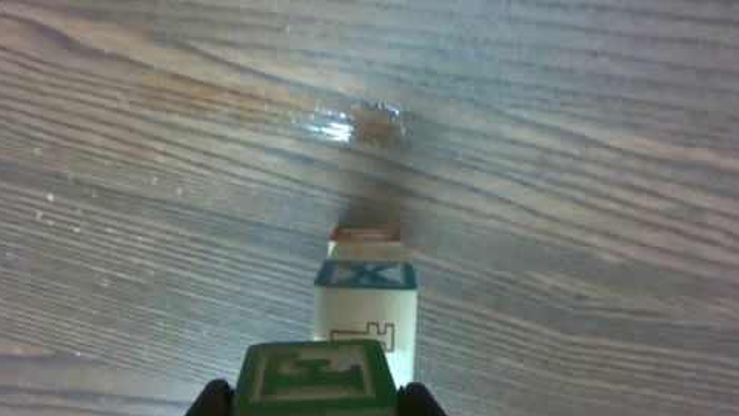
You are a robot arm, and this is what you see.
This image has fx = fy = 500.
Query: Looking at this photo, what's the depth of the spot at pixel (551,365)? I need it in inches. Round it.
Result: It's roughly 9 in from the lens.
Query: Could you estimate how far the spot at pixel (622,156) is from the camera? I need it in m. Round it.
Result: I'd estimate 0.22 m.
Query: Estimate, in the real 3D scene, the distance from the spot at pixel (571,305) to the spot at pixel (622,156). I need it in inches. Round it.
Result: Roughly 3 in in a straight line.
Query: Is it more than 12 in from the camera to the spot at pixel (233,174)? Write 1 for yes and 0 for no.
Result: 0
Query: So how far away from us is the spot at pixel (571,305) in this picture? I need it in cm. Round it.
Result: I'd estimate 23 cm.
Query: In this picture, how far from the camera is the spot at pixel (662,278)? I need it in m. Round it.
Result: 0.23 m.
